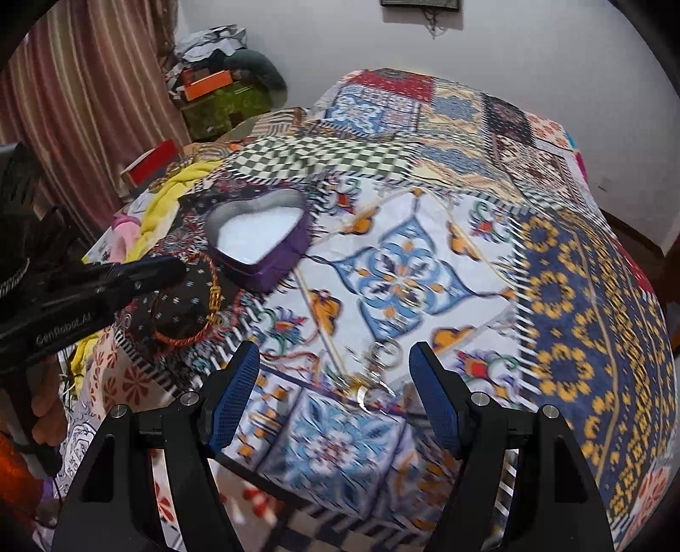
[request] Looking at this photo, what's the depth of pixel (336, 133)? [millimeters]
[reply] 500
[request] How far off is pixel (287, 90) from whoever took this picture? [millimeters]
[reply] 1398
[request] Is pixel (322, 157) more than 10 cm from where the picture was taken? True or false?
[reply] true
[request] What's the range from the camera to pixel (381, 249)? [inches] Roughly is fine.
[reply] 9
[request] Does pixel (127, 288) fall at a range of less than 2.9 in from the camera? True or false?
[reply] false
